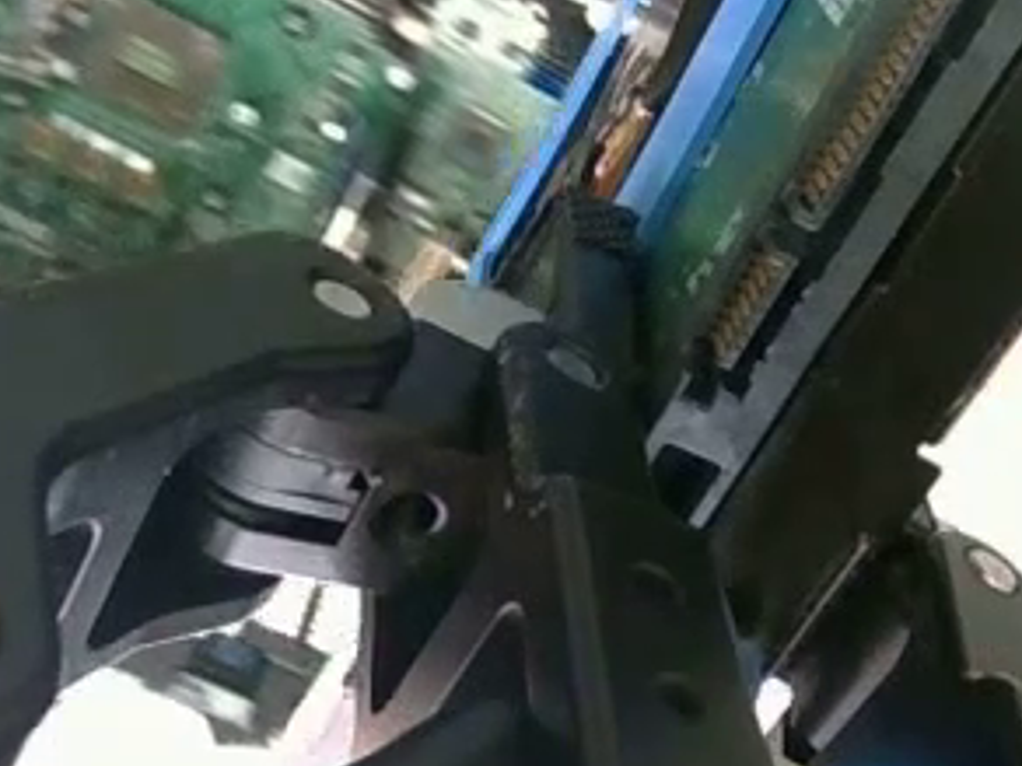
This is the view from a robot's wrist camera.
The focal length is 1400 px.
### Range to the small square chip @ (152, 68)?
Roughly 47 centimeters.

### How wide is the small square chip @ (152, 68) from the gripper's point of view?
4 centimeters or so.

